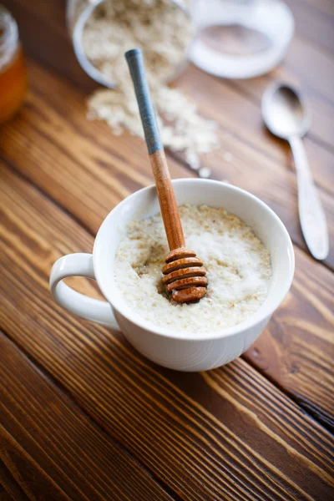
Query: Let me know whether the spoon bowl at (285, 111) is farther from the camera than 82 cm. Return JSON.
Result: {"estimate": false}
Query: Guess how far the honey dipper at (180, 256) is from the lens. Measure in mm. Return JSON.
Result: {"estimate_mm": 365}
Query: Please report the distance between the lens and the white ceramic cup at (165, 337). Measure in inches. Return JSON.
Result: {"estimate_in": 13}
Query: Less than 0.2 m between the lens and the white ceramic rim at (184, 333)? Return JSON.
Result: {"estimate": false}
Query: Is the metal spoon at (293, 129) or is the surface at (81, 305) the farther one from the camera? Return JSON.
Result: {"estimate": "metal spoon at (293, 129)"}
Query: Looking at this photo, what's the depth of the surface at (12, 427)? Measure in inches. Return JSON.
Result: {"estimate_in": 15}
